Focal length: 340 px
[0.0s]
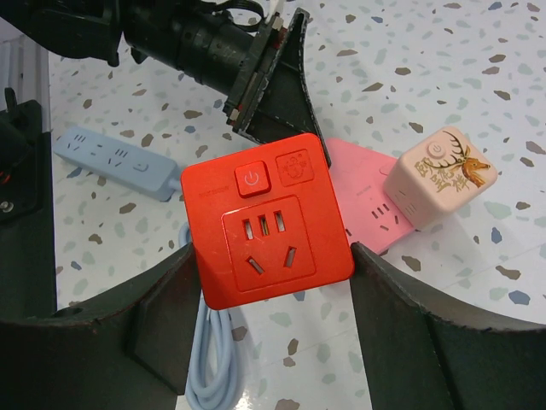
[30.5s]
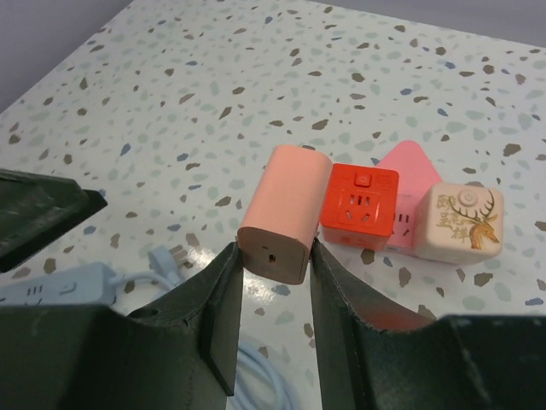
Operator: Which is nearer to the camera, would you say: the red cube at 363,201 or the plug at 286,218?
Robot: the plug
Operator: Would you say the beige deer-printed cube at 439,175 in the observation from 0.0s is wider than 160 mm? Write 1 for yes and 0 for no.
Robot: 0
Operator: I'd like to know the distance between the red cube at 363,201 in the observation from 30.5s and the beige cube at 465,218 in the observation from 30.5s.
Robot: 80 mm
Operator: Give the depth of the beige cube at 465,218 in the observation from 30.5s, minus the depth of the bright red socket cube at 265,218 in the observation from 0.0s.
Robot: 134 mm
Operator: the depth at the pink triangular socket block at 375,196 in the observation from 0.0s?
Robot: 303 mm
